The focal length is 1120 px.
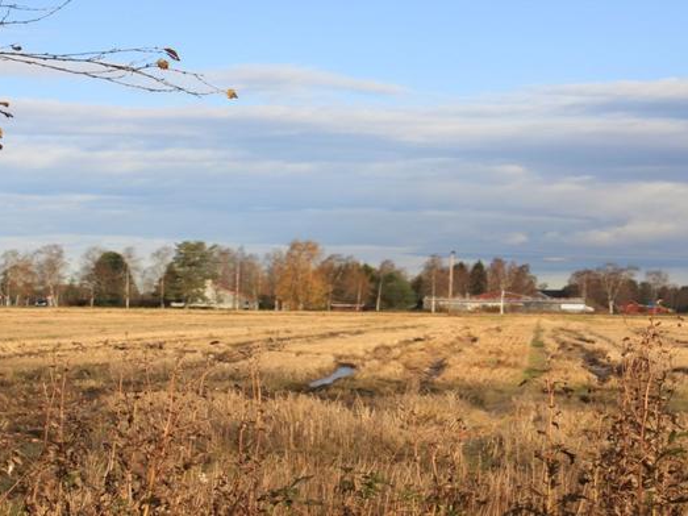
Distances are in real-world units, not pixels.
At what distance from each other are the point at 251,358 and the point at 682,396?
16.1 m

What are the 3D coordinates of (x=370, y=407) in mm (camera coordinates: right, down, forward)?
(384, 2189, 16408)

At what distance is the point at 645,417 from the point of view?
5.35m

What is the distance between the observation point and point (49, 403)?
557 cm

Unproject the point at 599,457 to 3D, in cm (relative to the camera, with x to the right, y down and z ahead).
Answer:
(126, 99, 558)

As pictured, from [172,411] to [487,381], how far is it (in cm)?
2128

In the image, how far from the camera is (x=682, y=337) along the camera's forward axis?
179 feet

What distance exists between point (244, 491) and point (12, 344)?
119 ft

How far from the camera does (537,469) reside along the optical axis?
10.4m

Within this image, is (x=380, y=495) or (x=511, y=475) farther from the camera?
(x=511, y=475)

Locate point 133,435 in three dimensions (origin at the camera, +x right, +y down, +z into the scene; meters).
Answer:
(-0.97, 0.82, 5.14)

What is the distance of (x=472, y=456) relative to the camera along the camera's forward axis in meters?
11.9

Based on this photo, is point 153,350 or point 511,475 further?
point 511,475

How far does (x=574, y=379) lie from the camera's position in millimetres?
25819

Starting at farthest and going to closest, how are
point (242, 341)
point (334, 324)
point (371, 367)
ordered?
point (334, 324) > point (242, 341) > point (371, 367)

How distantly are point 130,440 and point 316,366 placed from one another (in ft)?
82.1

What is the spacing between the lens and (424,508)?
659 centimetres

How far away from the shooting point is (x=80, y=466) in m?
5.85

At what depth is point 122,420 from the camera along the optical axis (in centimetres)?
685

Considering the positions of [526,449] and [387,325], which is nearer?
[526,449]

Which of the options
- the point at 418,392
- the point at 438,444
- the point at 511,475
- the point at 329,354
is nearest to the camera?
the point at 438,444

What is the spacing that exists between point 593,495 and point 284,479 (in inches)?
139

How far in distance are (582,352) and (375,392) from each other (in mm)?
22207
